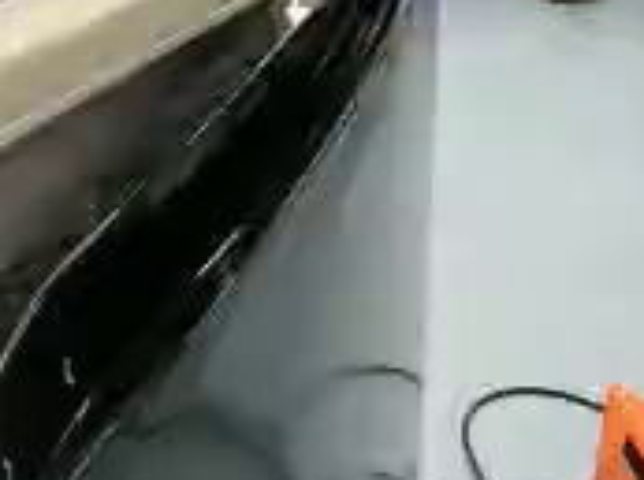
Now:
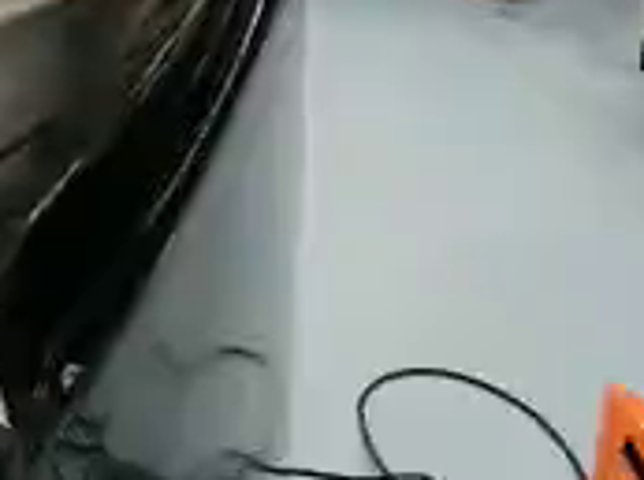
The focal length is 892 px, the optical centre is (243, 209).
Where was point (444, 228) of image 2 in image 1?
[534, 241]
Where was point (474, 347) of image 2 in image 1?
[577, 365]
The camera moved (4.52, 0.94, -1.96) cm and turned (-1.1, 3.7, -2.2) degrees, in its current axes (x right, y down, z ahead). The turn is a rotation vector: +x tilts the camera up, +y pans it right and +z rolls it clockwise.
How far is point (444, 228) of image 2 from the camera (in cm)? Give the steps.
Match in image 1: (534, 241)
Lens distortion: small
Without the rotation = (534, 241) rotated by (1.1, -3.7, 2.2) degrees = (470, 233)
Disparity in x = 470 - 444 = 26 px
Pixels from centre = 470 - 243 = 227 px
Depth = (focal length * move right - pixels from centre * move ahead) / disparity = (892 * 4.52 - 227 * (-1.96)) / 26 = (4031.84 - (-444.92)) / 26 = 4476.76 / 26 = 172.2 cm
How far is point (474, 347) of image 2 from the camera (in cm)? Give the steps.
Match in image 1: (577, 365)
Lens distortion: small
Without the rotation = (577, 365) rotated by (1.1, -3.7, 2.2) degrees = (506, 356)
Disparity in x = 506 - 474 = 32 px
Pixels from centre = 506 - 243 = 263 px
Depth = (focal length * move right - pixels from centre * move ahead) / disparity = (892 * 4.52 - 263 * (-1.96)) / 32 = (4031.84 - (-515.48)) / 32 = 4547.32 / 32 = 142.1 cm
